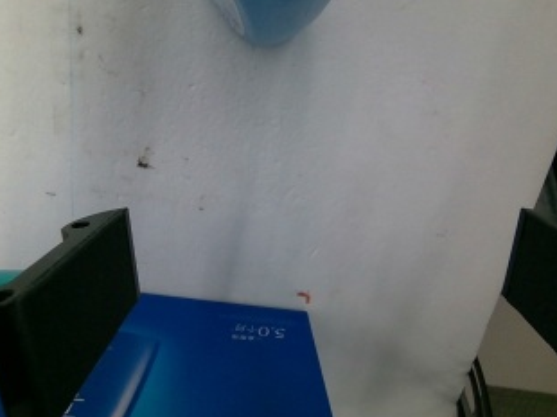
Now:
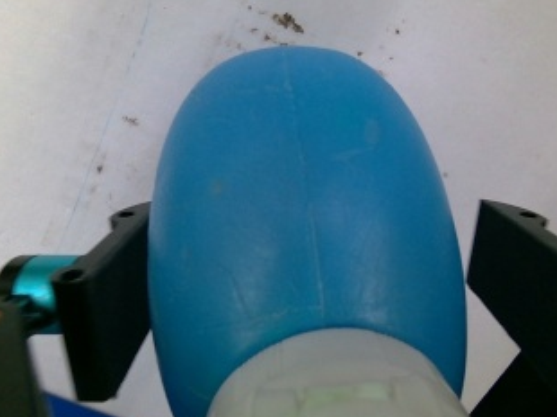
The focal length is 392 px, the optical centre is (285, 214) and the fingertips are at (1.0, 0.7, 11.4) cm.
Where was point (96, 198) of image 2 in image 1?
[87, 64]
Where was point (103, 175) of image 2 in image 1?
[85, 36]
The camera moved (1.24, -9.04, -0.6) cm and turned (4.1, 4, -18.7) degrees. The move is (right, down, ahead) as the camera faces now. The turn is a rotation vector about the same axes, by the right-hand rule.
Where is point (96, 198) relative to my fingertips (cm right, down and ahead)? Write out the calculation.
Match in image 1: (87, 64)
Lens distortion: small
With the camera's turn undone = (87, 64) rotated by (-4.1, -4, 18.7) degrees = (114, 31)
Disparity in y = 31 − 198 = -167 px
Pixels from centre = 31 − 214 = -183 px
Depth = (focal length × move down − pixels from centre × move ahead) / disparity = (392 × (-9.04) − (-183) × (-0.6)) / (-167) = (-3543.68 − 109.8) / (-167) = -3653.48 / (-167) = 21.9 cm
Right of the camera = (x − centre x) × depth / focal length = (96 − 285) × 21.9 / 392 = -10.6 cm
Down from the camera = (y − centre y) × depth / focal length = (198 − 214) × 21.9 / 392 = -0.9 cm
Offset = (right, down, depth) − fingertips = (-10.6, -0.9, 21.9) − (1.0, 0.7, 11.4) = (-11.6, -1.6, 10.5) cm
Between the fingers? no
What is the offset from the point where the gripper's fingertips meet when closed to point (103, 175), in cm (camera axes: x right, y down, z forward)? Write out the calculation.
Match in image 1: (85, 36)
Lens distortion: small
With the camera's turn undone = (85, 36) rotated by (-4.1, -4, 18.7) degrees = (122, 5)
Disparity in y = 5 − 175 = -170 px
Pixels from centre = 5 − 214 = -209 px
Depth = (focal length × move down − pixels from centre × move ahead) / disparity = (392 × (-9.04) − (-209) × (-0.6)) / (-170) = (-3543.68 − 125.4) / (-170) = -3669.08 / (-170) = 21.6 cm
Right of the camera = (x − centre x) × depth / focal length = (103 − 285) × 21.6 / 392 = -10.0 cm
Down from the camera = (y − centre y) × depth / focal length = (175 − 214) × 21.6 / 392 = -2.1 cm
Offset = (right, down, depth) − fingertips = (-10.0, -2.1, 21.6) − (1.0, 0.7, 11.4) = (-11.0, -2.8, 10.2) cm
Between the fingers? no
